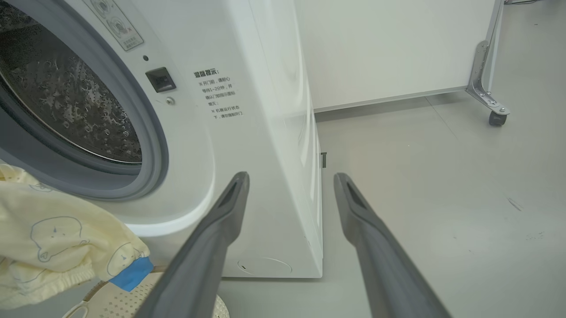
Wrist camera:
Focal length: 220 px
<question>How far is pixel (168, 216) from me, looking through this camera? [centimetres] Round it.</question>
<answer>Approximately 35 cm.</answer>
<question>What depth would a depth sensor at the camera report for pixel (487, 279)? [centimetres] Round it.</question>
<answer>Approximately 37 cm.</answer>
<question>What is the depth value of pixel (349, 19)? [centimetres] Round it.</question>
<answer>Approximately 64 cm.</answer>
<question>What's the distance between pixel (444, 258) and pixel (349, 19)? [centimetres] Round it.</question>
<answer>Approximately 66 cm.</answer>
